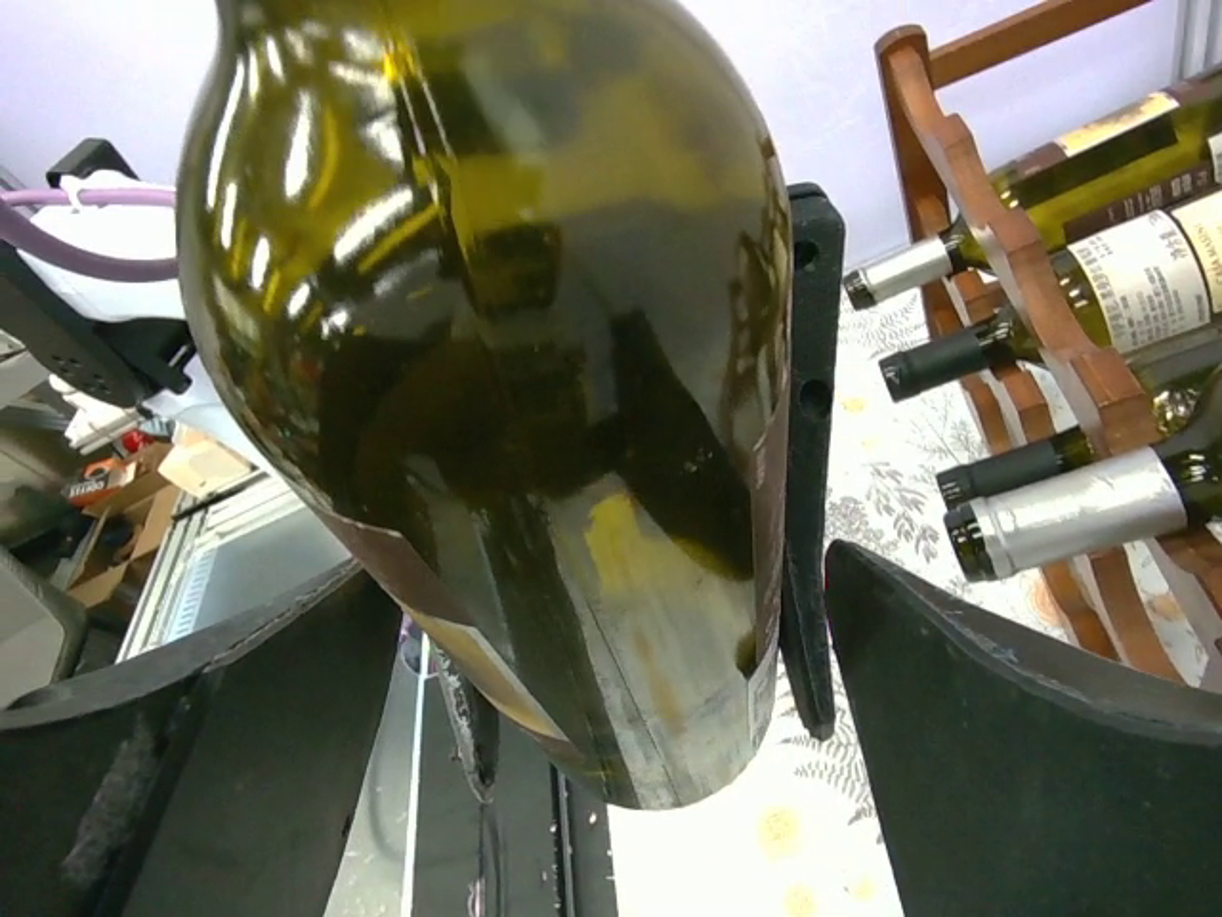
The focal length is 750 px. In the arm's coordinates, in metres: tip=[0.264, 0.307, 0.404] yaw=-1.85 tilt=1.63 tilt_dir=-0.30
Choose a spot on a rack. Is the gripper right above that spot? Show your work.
Rack: at (1096, 597)
Spot straight below the gripper: below the picture
Error right in the picture ≈ 0.139 m
Error up in the picture ≈ 0.110 m
Picture right, in the arm's axes = (cos(yaw), sin(yaw)) = (cos(-1.85), sin(-1.85)) = (-0.276, -0.961)
Picture up, in the arm's axes = (-sin(yaw), cos(yaw)) = (0.961, -0.276)
Move = error right * picture right + error up * picture up = 0.139 * (-0.276, -0.961) + 0.110 * (0.961, -0.276) = (0.067, -0.164) m
Goal = tip + move = (0.264, 0.307) + (0.067, -0.164) = (0.331, 0.143) m
Distance to move = sqrt(0.067^2 + (-0.164)^2) = 0.177 m
Lined up (within 0.02 m)? 0.177 >= 0.02, so no
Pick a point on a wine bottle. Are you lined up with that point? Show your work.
Wine bottle: at (1138, 281)
Spot straight below the gripper: below the picture
Error right in the picture ≈ 0.213 m
Error up in the picture ≈ 0.246 m
Picture right, in the arm's axes = (cos(yaw), sin(yaw)) = (cos(-1.85), sin(-1.85)) = (-0.276, -0.961)
Picture up, in the arm's axes = (-sin(yaw), cos(yaw)) = (0.961, -0.276)
Move = error right * picture right + error up * picture up = 0.213 * (-0.276, -0.961) + 0.246 * (0.961, -0.276) = (0.178, -0.273) m
Goal = tip + move = (0.264, 0.307) + (0.178, -0.273) = (0.442, 0.034) m
Distance to move = sqrt(0.178^2 + (-0.273)^2) = 0.326 m
Lined up (within 0.02 m)? 0.326 >= 0.02, so no
